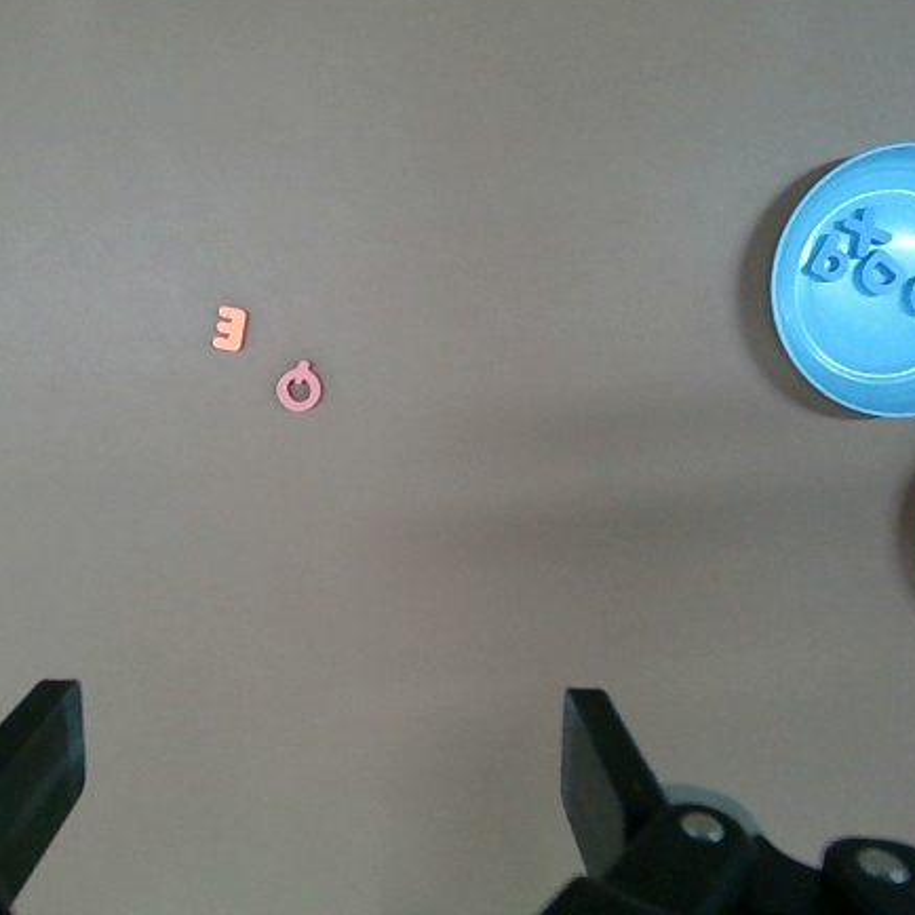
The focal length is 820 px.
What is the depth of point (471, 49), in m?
0.60
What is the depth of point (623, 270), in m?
0.62
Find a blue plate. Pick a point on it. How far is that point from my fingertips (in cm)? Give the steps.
Where the fingertips would meet: at (324, 726), depth ≈ 16.4 cm
Blue plate: at (909, 262), depth ≈ 60.8 cm
Forward = object depth - fingertip depth = 60.8 - 16.4 = 44.4 cm
Right of the fingertips ≈ 41.1 cm
Down from the fingertips ≈ -17.9 cm
Straight-line distance = √(forward² + right² + down²) = √(44.4² + 41.1² + (-17.9)²) = 63.1 cm
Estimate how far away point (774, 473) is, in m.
0.63
